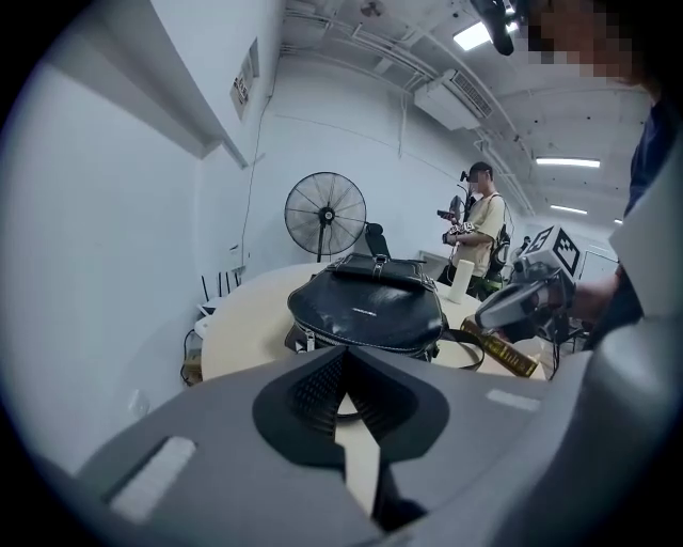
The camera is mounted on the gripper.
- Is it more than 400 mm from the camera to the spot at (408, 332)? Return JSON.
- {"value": false}
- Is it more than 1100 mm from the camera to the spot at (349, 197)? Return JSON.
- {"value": true}
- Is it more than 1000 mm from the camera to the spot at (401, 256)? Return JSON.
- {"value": true}
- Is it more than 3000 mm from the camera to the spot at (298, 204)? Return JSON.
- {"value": false}
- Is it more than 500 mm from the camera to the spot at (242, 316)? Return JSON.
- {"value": false}
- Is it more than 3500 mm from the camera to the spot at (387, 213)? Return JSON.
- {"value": false}
